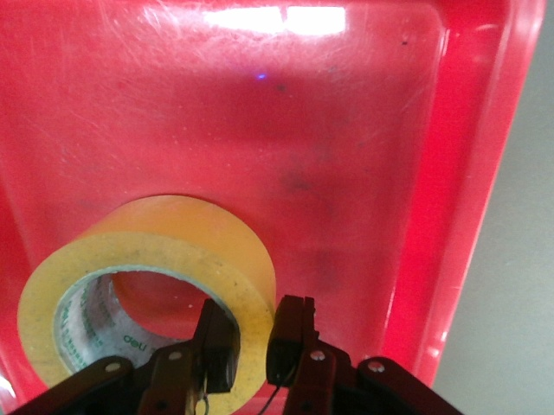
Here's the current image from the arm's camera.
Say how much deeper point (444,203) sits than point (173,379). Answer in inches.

2.9 inches.

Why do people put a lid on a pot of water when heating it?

A lid keeps heat in, so the water boils sooner.

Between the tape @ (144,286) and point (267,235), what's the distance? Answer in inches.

3.2 inches.

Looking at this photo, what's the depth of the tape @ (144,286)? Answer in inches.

7.8 inches.

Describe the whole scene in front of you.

Your black gripper fingers are at the bottom of the view, with one reaching into the hole of a roll of yellowish tape and the other outside it. The roll sits in a shiny, scratched red plastic tray that is otherwise empty. A plain grey surface is visible beyond the tray on the right.

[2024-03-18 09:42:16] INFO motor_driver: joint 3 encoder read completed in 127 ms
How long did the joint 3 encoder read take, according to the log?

127 ms

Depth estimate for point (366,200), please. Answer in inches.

7.1 inches.

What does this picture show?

A black gripper is reaching over a roll of yellowish tape in a red plastic tray.

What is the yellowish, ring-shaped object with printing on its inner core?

A roll of tape

